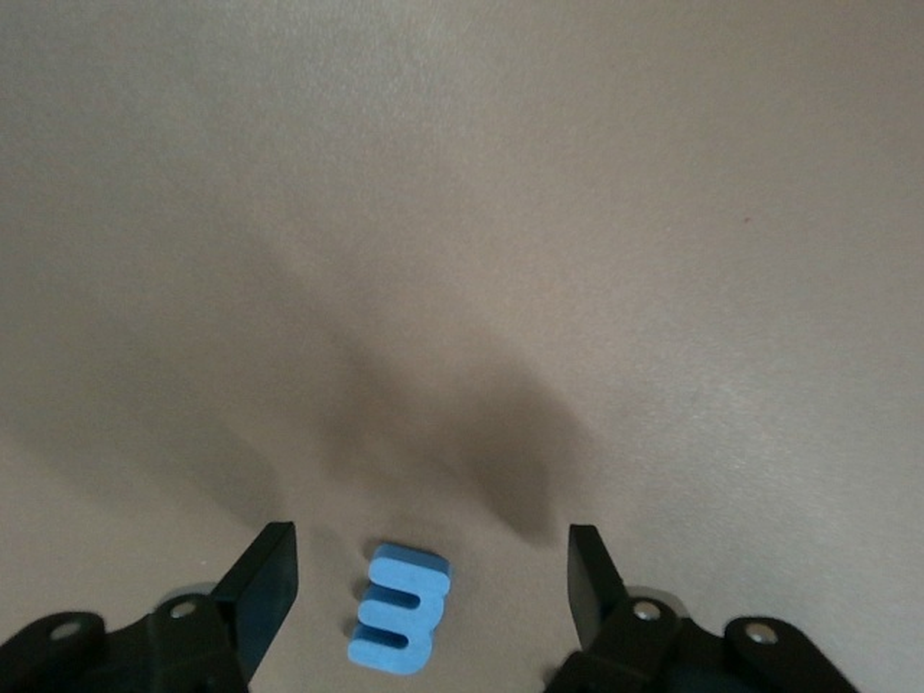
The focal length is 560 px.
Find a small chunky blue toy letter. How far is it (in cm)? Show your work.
Pixel: (406, 595)
Edges: (363, 600), (439, 621)
Size in the image = sqrt((439 - 363)^2 + (621 - 600)^2) = 79 px
Real size: about 2.3 cm
Depth = focal length * real size / size in the image = 560 * 2.3 / 79 = 16.3 cm
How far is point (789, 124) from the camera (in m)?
0.144
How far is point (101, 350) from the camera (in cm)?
15.8
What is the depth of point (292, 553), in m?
0.152
